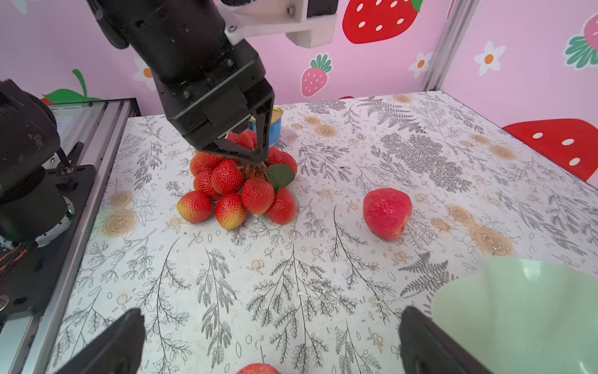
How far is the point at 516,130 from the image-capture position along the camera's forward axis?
1.861 ft

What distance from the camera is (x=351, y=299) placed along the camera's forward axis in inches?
10.75

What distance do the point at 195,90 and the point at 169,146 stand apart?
11.55 inches

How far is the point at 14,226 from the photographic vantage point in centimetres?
23.3

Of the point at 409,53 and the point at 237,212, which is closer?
the point at 237,212

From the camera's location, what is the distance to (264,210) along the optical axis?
11.85 inches

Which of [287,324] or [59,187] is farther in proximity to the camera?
[59,187]

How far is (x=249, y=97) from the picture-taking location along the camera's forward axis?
17.3cm

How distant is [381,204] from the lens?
1.000 feet

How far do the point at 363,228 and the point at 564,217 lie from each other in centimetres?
28.2

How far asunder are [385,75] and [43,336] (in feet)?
2.433

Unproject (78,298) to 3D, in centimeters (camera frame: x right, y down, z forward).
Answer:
(-21.5, 10.1, 23.6)

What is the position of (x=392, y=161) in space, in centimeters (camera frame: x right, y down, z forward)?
(15.1, -4.1, 44.6)

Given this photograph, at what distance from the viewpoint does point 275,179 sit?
312 millimetres

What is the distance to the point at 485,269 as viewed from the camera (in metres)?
0.237

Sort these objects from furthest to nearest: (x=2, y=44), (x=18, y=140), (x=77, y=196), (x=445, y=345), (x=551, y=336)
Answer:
(x=2, y=44) > (x=77, y=196) > (x=551, y=336) > (x=18, y=140) > (x=445, y=345)

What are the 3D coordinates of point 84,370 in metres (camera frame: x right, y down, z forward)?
(-0.055, 0.044, 0.063)

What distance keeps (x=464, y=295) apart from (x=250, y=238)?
0.677 ft

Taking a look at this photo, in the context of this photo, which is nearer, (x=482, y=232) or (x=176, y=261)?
(x=176, y=261)

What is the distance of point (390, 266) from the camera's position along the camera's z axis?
30.6cm

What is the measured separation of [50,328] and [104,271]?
57 mm

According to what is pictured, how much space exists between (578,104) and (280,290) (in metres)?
0.571

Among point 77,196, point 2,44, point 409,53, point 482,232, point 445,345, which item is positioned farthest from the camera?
point 409,53
